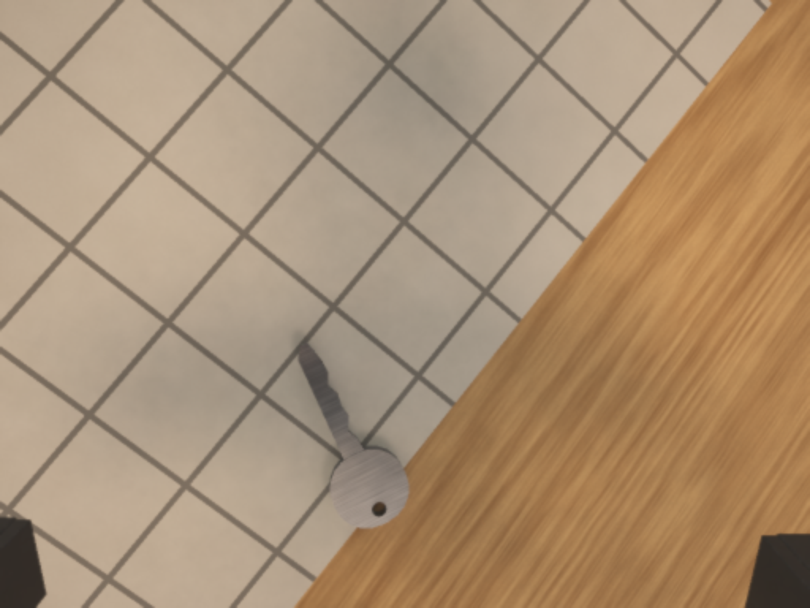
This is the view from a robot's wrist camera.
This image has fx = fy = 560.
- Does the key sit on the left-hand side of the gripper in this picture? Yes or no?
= yes
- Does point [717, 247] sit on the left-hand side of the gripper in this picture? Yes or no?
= no
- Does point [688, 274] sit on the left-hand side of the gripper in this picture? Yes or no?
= no
